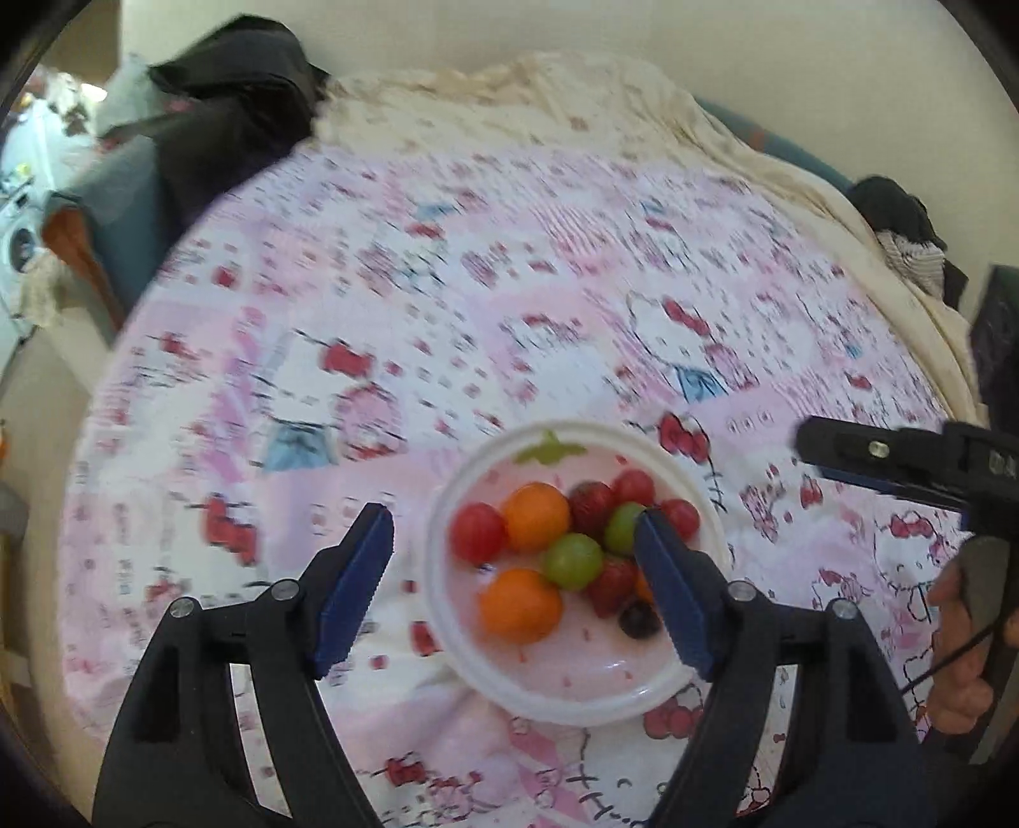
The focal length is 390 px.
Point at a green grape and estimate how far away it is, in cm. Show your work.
Location: (625, 527)
Endpoints: (614, 555), (630, 501)
Span in pixels = √((630 − 614)² + (555 − 501)²) = 56 px
True span ≈ 3.3 cm
Distance = focal length × true span ÷ span in pixels = 390 × 3.3 ÷ 56 = 23.0 cm
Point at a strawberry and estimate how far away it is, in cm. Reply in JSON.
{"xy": [610, 583], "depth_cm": 20.6}
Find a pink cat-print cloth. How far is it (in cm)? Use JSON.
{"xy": [484, 306], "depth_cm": 35.1}
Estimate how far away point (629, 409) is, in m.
0.289
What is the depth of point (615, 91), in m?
0.967
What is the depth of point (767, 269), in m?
0.485
